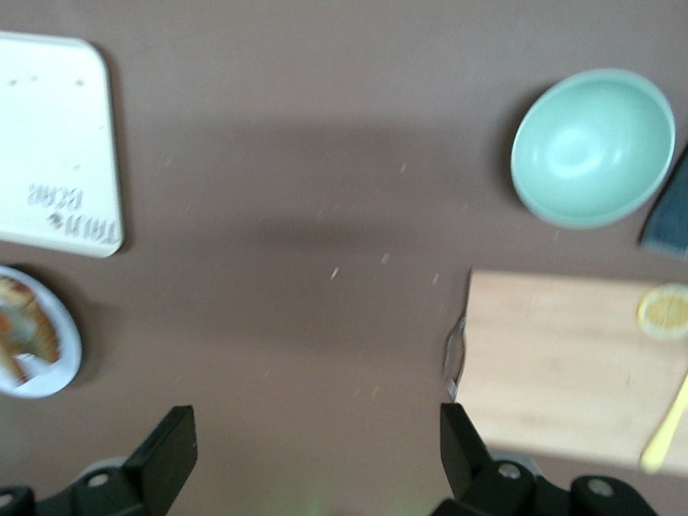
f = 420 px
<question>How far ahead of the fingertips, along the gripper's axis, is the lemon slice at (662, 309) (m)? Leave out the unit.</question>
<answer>0.275</answer>
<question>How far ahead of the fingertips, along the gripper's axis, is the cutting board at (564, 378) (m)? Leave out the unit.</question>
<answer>0.315</answer>
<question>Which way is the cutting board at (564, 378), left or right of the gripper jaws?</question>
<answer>right</answer>
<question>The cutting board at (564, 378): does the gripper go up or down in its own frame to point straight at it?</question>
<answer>down</answer>
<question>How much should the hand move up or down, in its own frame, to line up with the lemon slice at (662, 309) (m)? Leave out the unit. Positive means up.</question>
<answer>-0.026</answer>
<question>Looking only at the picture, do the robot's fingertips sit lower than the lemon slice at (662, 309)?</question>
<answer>yes</answer>
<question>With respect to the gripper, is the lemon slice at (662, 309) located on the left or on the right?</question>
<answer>right</answer>
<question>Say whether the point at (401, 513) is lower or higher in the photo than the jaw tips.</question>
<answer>lower</answer>
